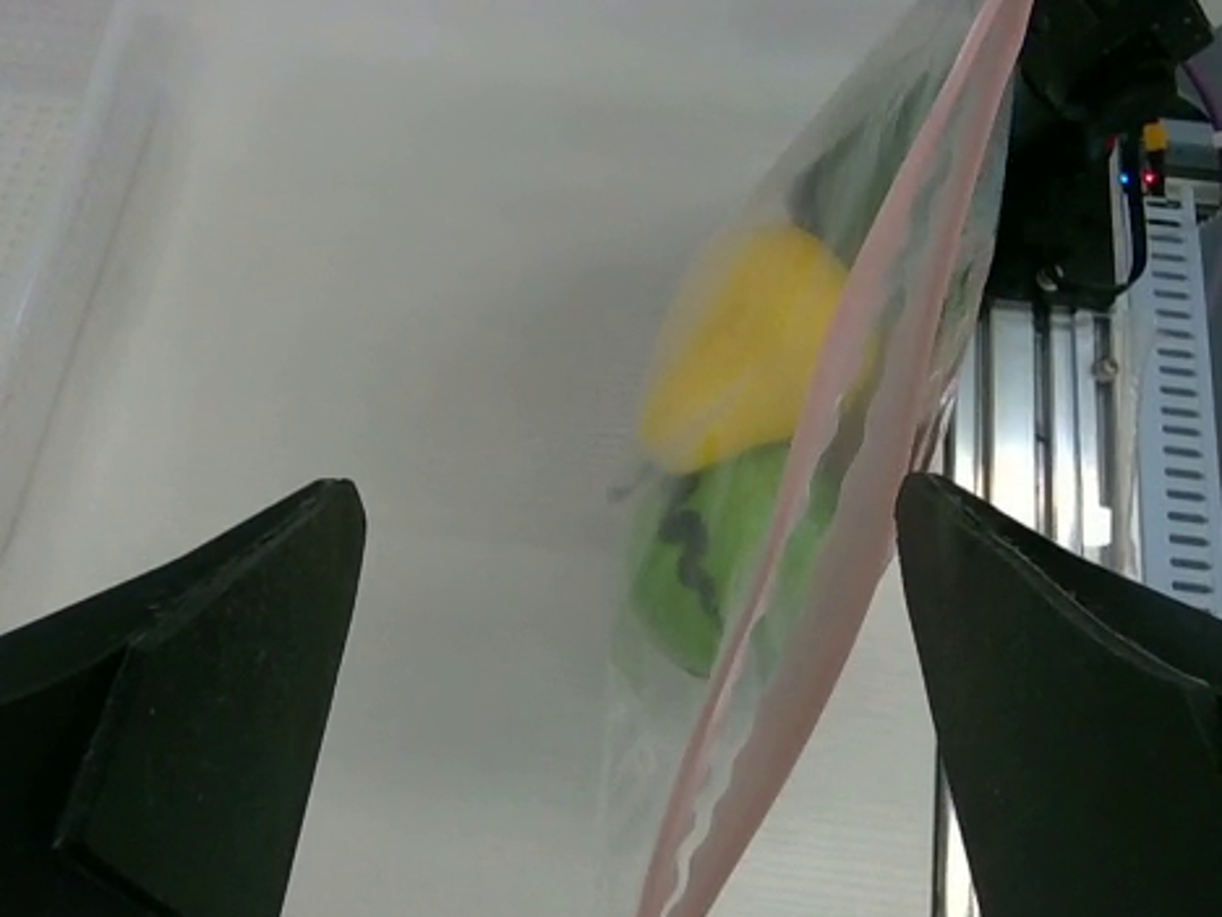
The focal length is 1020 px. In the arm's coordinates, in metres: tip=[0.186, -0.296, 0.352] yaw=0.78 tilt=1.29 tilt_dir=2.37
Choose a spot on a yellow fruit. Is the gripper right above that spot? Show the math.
Yellow fruit: at (753, 312)
Going straight down, the gripper lands at: (664, 721)
Error right in the image ≈ 0.031 m
Error up in the image ≈ 0.100 m
Image right, in the arm's axes = (cos(yaw), sin(yaw)) = (cos(0.78), sin(0.78)) = (0.711, 0.703)
Image up, in the arm's axes = (-sin(yaw), cos(yaw)) = (-0.703, 0.711)
Move = error right * image right + error up * image up = 0.031 * (0.711, 0.703) + 0.100 * (-0.703, 0.711) = (-0.048, 0.093) m
Goal = tip + move = (0.186, -0.296) + (-0.048, 0.093) = (0.138, -0.203) m
Length of the move = sqrt((-0.048)^2 + 0.093^2) = 0.105 m
Lined up (within 0.02 m)? 0.105 >= 0.02, so no
